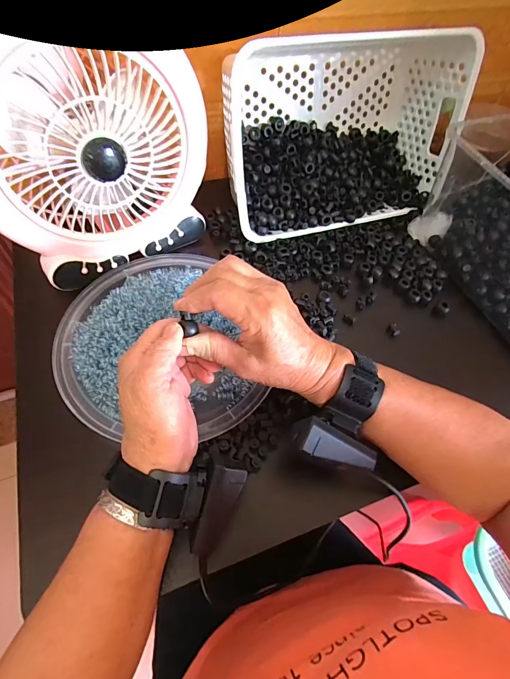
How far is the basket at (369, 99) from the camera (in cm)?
46.8
